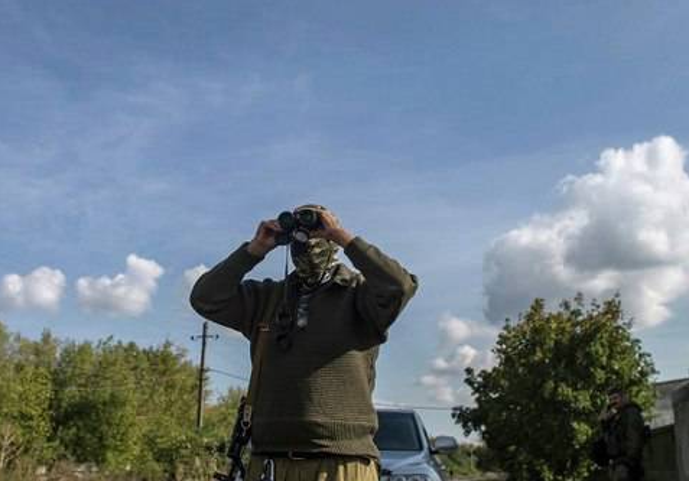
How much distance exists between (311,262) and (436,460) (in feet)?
19.6

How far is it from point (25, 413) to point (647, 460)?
82.3ft

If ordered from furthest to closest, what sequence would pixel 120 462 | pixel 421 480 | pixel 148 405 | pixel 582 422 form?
pixel 148 405 → pixel 120 462 → pixel 582 422 → pixel 421 480

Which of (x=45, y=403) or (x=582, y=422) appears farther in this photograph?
(x=45, y=403)

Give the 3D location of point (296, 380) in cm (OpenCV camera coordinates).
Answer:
(-18, 52, 324)

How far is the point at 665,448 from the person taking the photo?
24.6 metres

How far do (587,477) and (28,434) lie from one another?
22.3 metres

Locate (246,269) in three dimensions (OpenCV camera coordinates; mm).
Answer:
(-399, 118, 3515)

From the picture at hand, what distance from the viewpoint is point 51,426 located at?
3848 cm

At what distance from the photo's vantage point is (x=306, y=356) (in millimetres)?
3256

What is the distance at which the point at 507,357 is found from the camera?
28.3 meters

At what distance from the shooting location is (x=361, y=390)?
3295 mm

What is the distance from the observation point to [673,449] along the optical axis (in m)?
23.5

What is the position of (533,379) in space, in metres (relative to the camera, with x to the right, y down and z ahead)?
(5.88, 4.32, 27.20)

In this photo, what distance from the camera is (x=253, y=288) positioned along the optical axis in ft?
11.9

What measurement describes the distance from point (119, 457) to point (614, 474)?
30558 mm

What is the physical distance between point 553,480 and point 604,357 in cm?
418

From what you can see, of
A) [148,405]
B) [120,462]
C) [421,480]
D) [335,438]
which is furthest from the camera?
[148,405]

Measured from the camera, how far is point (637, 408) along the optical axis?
9.28 metres

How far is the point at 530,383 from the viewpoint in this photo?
27.2 m

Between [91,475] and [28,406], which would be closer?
[91,475]

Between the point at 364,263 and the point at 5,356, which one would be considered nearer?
the point at 364,263

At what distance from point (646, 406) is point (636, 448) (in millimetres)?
19996
